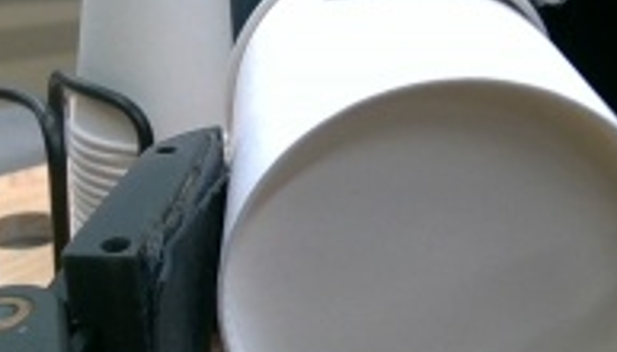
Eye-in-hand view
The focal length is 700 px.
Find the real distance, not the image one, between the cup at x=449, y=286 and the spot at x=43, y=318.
about 4.7 centimetres
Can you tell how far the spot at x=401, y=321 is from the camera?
about 8.8 centimetres
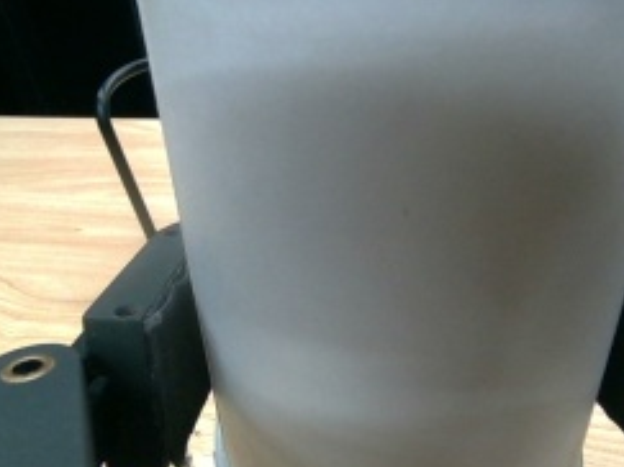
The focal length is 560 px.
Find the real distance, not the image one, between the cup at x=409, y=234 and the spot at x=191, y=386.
about 4.5 centimetres
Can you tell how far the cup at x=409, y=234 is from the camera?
about 4.8 centimetres
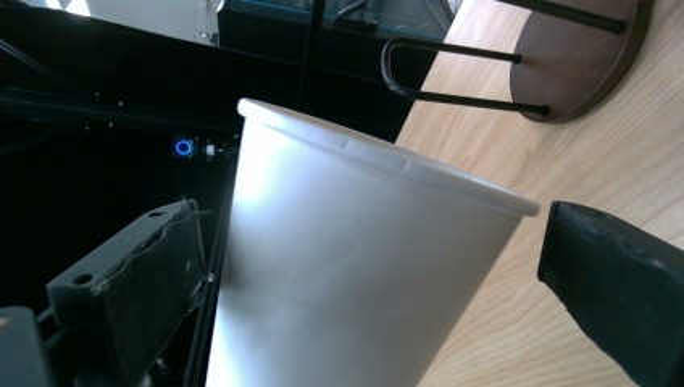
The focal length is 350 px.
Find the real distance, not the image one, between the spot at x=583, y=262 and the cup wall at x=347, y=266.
about 6.2 centimetres
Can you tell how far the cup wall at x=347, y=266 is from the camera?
about 6.6 centimetres
